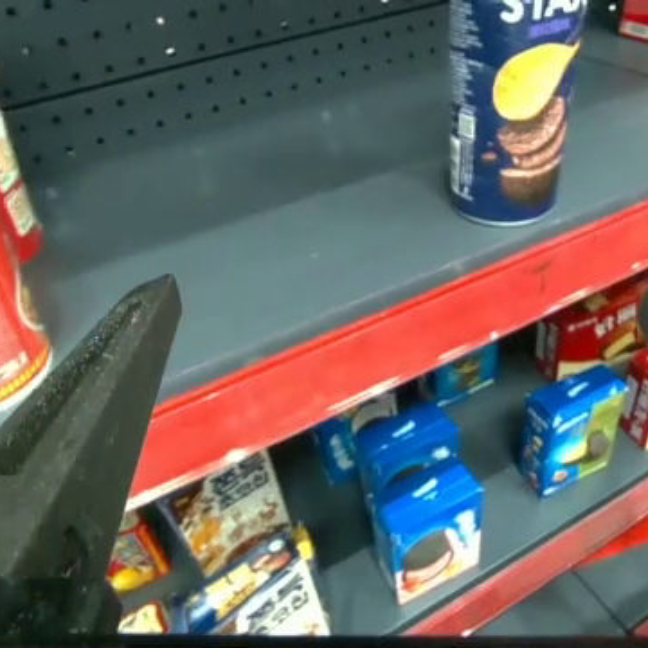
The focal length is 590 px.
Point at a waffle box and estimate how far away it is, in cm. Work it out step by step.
Location: (573, 405)
Edge pixels: (520, 453), (622, 403)
Apparent size = √((622 - 520)² + (453 - 403)²) = 114 px
Actual size ≈ 11.9 cm
Depth = focal length · actual size / apparent size = 590 · 11.9 / 114 = 61.6 cm
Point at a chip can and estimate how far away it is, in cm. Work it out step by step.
Location: (513, 35)
Edge pixels: (452, 112), (566, 112)
Apparent size = 566 - 452 = 114 px
Actual size ≈ 6.0 cm
Depth = focal length · actual size / apparent size = 590 · 6.0 / 114 = 31.1 cm
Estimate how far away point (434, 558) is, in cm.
55.2
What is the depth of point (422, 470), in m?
0.553
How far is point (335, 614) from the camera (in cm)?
57.5
